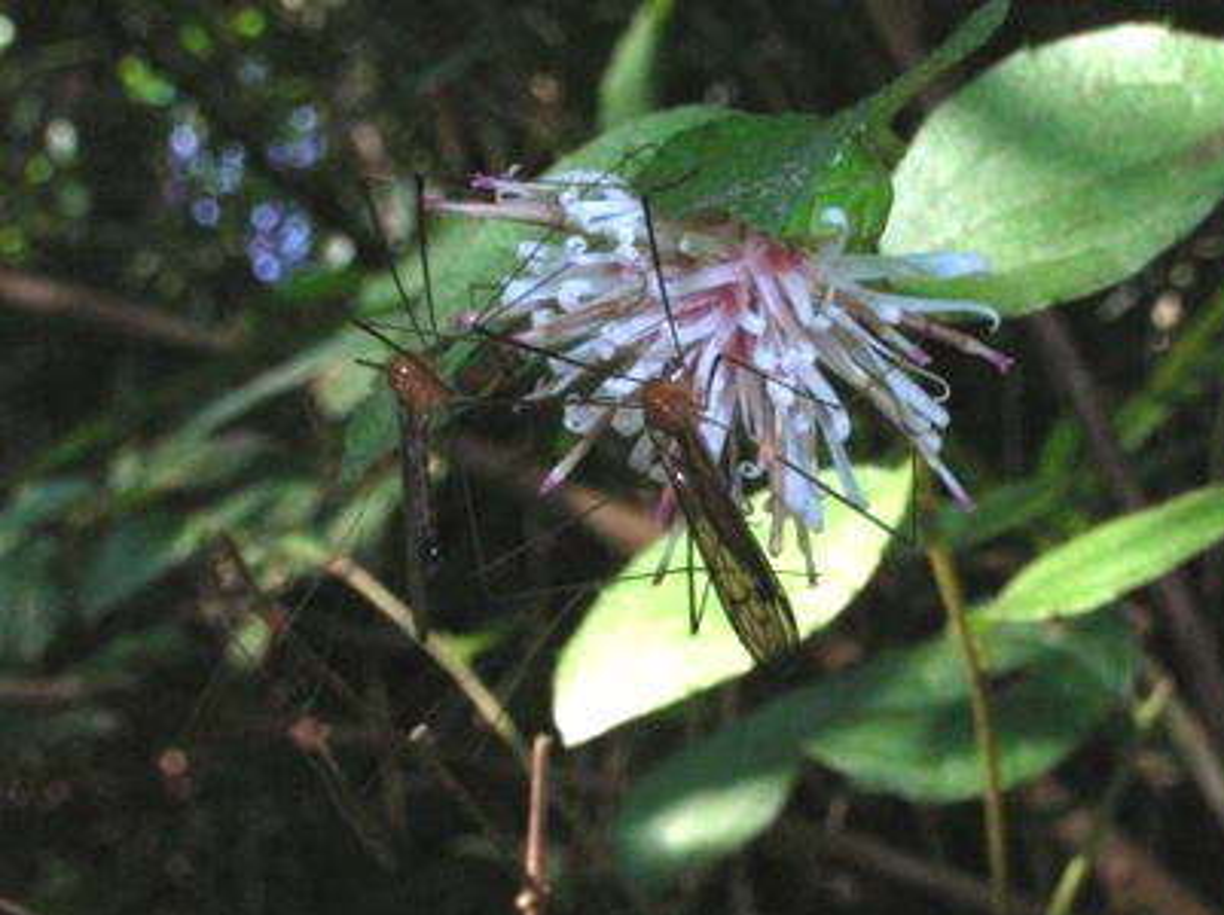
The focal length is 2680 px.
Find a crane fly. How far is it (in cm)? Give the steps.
Position in the image: (416, 422)
Opposite edges: (416, 178), (422, 642)
Apparent span = sqrt((422 - 416)**2 + (642 - 178)**2) = 464 px
True span ~ 3.5 cm
Depth = focal length * true span / apparent span = 2680 * 3.5 / 464 = 20.2 cm
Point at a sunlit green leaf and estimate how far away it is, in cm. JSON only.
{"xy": [1146, 544], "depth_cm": 23.7}
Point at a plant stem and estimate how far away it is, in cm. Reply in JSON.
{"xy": [978, 715], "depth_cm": 23.2}
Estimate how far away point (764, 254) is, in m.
0.192
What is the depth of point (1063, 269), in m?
0.197
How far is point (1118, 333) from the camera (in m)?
0.351
